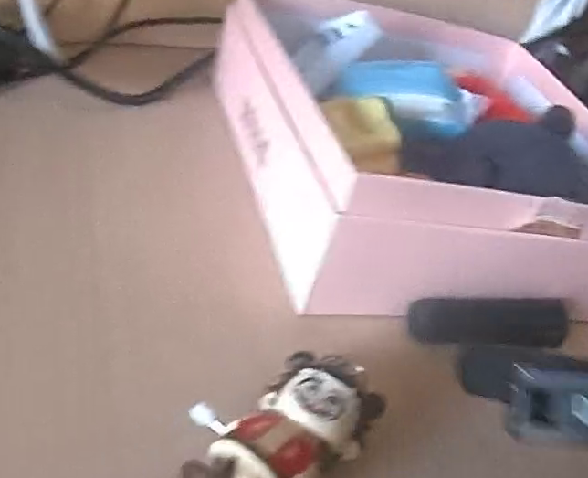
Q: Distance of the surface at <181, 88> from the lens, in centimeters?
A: 38.5 centimeters
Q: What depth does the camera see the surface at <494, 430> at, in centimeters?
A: 24.5 centimeters
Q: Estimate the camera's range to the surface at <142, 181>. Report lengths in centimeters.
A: 30.6 centimeters
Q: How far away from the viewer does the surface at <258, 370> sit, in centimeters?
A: 23.6 centimeters
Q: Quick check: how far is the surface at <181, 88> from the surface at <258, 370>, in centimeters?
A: 20.6 centimeters
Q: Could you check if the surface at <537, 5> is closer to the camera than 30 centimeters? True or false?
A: false
